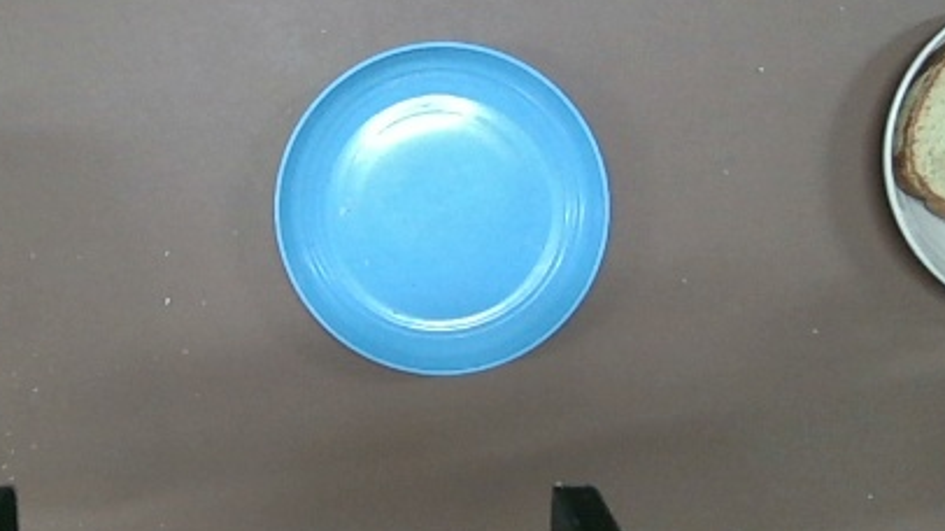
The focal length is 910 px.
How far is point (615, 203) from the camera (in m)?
0.56
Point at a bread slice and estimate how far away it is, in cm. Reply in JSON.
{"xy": [939, 171], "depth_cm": 52.9}
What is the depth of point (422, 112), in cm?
55.1
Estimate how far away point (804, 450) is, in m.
0.56
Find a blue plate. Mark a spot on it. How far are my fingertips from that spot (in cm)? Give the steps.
Where the fingertips would meet: pixel (288, 504), depth ≈ 16.4 cm
Blue plate: pixel (443, 210), depth ≈ 55.3 cm
Ahead = object depth - fingertip depth = 55.3 - 16.4 = 38.9 cm
Right of the fingertips ≈ 7.0 cm
Down from the fingertips ≈ -3.3 cm
Straight-line distance = √(ahead² + right² + down²) = √(38.9² + 7.0² + (-3.3)²) = 39.7 cm
